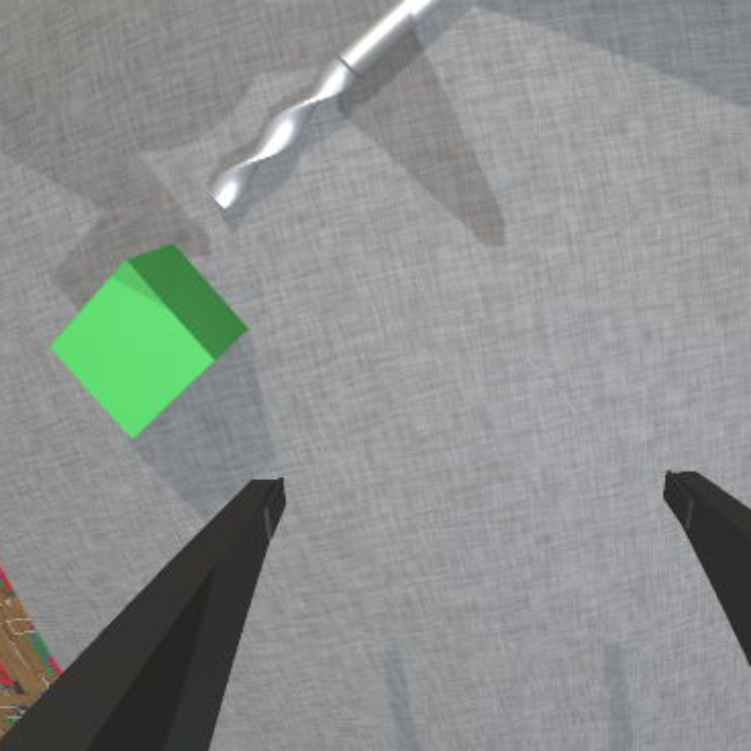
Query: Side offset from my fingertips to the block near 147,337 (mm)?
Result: 101 millimeters to the left.
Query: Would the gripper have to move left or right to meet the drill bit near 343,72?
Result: Left.
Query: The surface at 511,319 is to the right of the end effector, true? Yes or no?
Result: Yes.
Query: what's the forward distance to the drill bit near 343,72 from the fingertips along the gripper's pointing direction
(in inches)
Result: 3.8 inches.
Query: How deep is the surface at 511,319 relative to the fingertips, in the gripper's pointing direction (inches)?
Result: 4.2 inches.
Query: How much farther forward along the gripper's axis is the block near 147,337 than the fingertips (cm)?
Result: 6.1 centimeters.
